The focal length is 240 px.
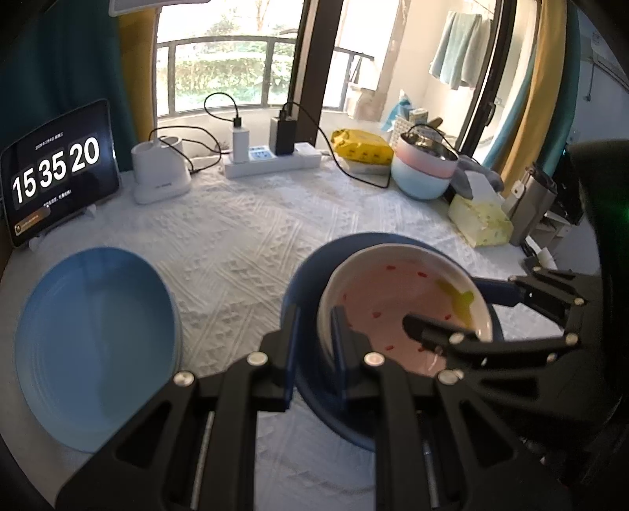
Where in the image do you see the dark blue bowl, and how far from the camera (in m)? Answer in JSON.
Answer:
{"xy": [311, 275], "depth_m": 0.151}

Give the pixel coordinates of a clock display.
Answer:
[59, 169]

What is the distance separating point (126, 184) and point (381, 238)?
0.423 meters

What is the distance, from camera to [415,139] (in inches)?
15.48

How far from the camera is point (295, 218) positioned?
323mm

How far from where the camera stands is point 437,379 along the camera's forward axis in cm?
6.5

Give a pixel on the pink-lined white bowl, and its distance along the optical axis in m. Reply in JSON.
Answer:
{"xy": [393, 299], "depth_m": 0.185}

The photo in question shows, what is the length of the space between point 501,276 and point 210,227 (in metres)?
0.443

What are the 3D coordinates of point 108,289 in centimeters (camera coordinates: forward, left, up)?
(17.6, 20.6, -3.6)

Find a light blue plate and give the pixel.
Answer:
[94, 346]

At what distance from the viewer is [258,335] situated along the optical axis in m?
0.200

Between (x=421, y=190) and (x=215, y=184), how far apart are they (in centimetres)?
34.7

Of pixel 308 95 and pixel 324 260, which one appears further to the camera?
pixel 308 95

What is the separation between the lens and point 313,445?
0.140 metres

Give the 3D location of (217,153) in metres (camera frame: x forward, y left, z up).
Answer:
(0.413, 0.184, 0.194)

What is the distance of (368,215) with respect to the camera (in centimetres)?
35.4

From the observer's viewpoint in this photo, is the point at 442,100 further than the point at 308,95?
Yes

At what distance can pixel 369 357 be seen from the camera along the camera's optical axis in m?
0.080

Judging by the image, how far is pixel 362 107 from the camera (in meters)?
1.881

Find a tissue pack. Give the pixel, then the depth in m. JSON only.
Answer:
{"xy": [480, 224], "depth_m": 0.319}

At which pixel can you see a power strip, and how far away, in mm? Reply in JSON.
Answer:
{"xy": [271, 159], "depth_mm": 394}

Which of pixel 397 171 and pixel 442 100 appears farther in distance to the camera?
pixel 442 100

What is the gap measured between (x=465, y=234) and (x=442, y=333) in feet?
1.030
